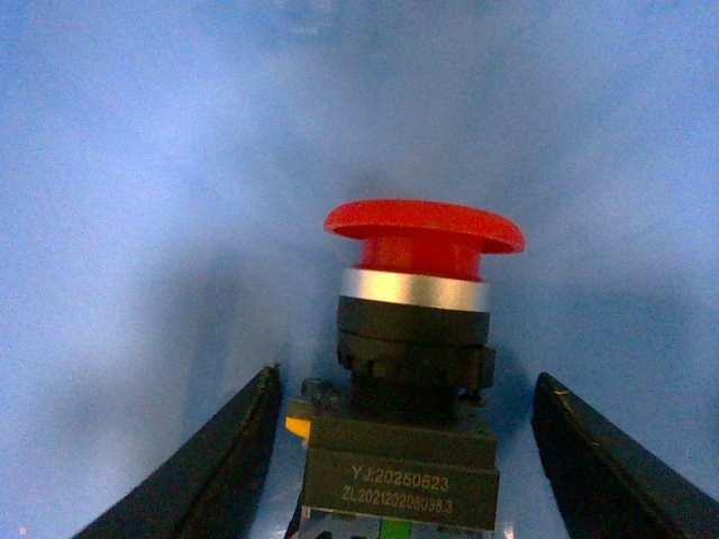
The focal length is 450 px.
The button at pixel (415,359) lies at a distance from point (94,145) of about 99 mm.
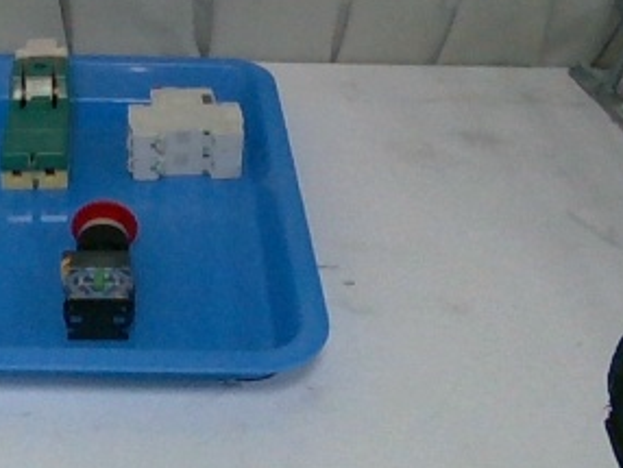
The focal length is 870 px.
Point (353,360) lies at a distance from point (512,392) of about 81 mm.
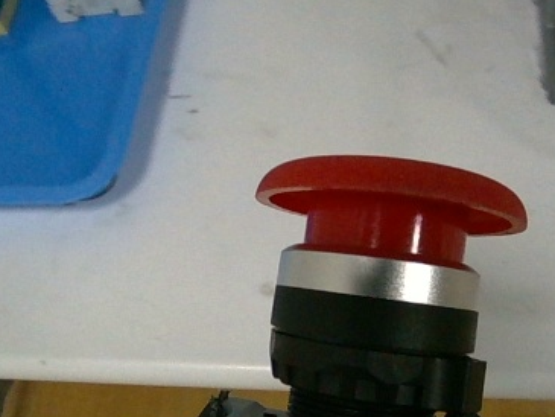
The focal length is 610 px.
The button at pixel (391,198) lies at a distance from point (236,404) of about 39 mm.
